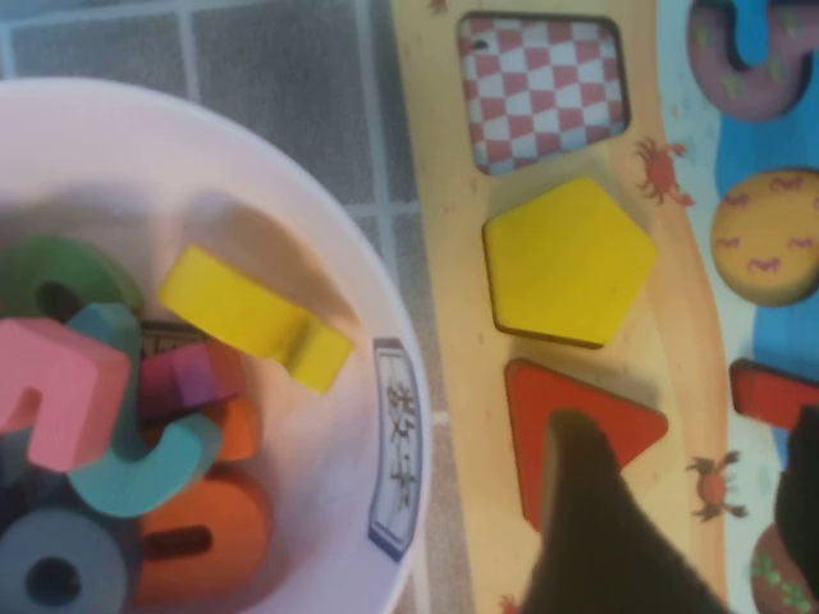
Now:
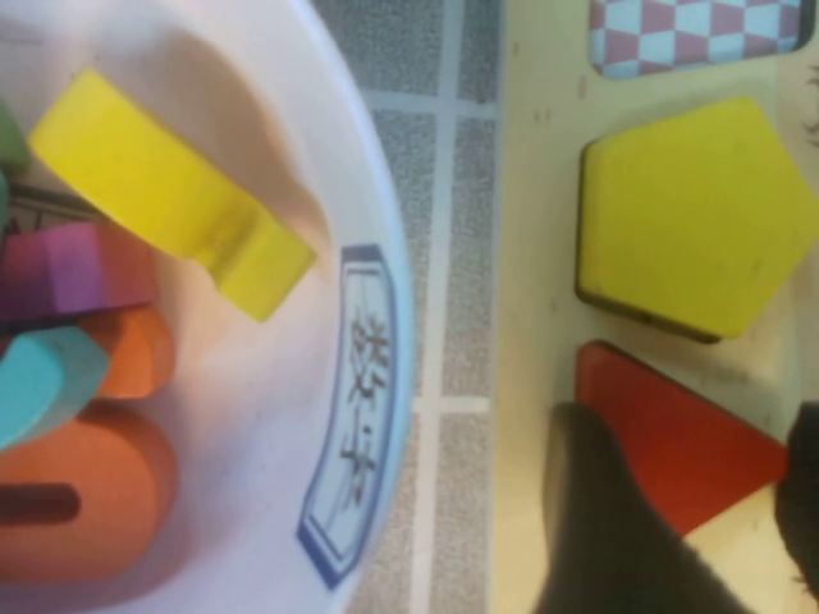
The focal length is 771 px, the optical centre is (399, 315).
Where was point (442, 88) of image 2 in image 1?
[378, 197]
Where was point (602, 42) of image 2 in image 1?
[484, 150]
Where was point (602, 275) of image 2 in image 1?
[512, 312]
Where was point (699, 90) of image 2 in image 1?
[558, 172]
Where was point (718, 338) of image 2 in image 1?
[601, 344]
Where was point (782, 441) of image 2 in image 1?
[664, 412]
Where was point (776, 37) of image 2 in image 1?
[608, 124]
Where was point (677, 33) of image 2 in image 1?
[537, 135]
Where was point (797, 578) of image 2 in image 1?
[696, 512]
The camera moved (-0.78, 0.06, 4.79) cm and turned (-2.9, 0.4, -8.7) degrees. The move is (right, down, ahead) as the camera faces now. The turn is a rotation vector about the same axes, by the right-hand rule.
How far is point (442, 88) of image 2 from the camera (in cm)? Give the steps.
In image 1: (378, 197)
Lens distortion: small
With the camera's turn undone = (378, 197) rotated by (2.9, -0.4, 8.7) degrees = (394, 155)
Parallax in y = 155 - 88 = 67 px
Pixels from centre = 155 - 315 = -160 px
Depth = (focal length × move down - pixels from centre × move ahead) / parallax = (771 × 0.06 - (-160) × 4.79) / 67 = (46.26 - (-766.4)) / 67 = 812.66 / 67 = 12.1 cm
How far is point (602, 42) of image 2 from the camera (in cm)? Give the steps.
In image 1: (484, 150)
Lens distortion: small
With the camera's turn undone = (484, 150) rotated by (2.9, -0.4, 8.7) degrees = (507, 124)
Parallax in x = 507 - 602 = -95 px
Pixels from centre = 507 - 399 = 108 px
Depth = (focal length × move right - pixels from centre × move ahead) / parallax = (771 × (-0.78) - 108 × 4.79) / (-95) = (-601.38 - 517.32) / (-95) = -1118.7 / (-95) = 11.8 cm
